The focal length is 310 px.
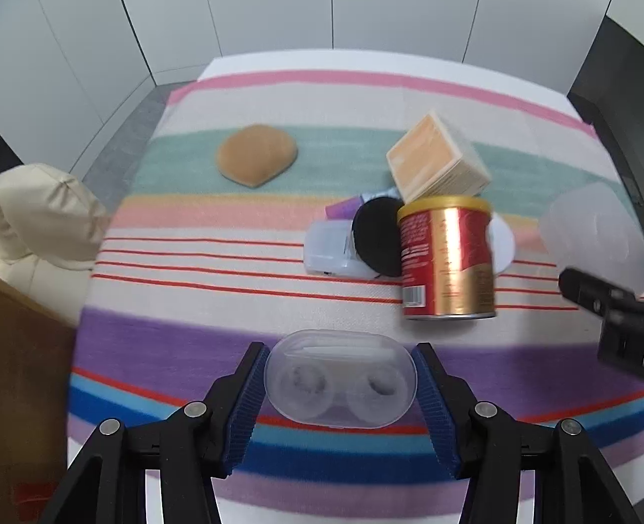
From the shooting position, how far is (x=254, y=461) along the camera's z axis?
0.15 metres

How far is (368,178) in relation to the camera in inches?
9.36

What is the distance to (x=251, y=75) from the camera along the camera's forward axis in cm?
32.3

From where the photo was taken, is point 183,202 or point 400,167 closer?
point 400,167

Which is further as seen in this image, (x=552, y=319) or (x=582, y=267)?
(x=552, y=319)

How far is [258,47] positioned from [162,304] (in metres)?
1.17

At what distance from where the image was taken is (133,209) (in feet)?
0.79

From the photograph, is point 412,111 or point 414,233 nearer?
point 414,233

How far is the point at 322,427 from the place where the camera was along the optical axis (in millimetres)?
161

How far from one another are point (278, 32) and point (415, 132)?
3.482ft

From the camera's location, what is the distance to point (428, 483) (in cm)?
14.0

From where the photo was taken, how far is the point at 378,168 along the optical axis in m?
0.24

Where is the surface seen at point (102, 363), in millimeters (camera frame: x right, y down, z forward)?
(-168, 75, 180)

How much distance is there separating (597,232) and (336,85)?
0.951ft

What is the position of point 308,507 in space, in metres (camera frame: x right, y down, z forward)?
(-0.010, 0.144, 0.139)

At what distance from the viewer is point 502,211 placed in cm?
22.0

